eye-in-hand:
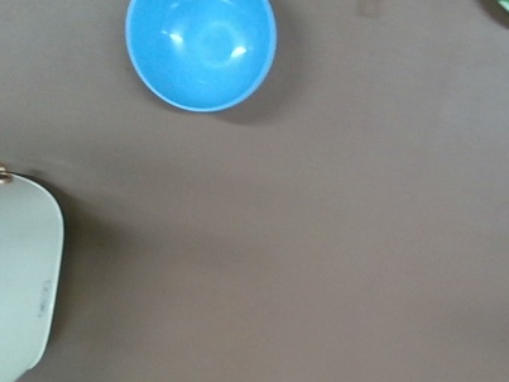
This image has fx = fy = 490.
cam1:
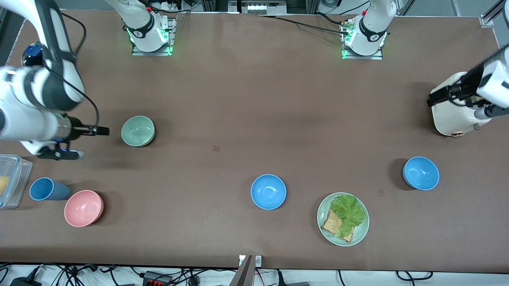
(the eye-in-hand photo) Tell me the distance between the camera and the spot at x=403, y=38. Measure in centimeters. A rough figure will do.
49
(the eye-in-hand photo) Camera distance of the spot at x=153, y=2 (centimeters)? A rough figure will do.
47
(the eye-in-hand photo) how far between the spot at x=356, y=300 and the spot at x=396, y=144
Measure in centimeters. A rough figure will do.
18
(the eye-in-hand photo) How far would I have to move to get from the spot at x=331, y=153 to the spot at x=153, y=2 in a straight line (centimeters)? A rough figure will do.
23
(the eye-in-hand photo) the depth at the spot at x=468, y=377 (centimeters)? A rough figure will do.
54
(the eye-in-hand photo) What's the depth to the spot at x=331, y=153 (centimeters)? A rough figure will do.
51
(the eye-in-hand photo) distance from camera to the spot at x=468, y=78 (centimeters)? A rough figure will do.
49
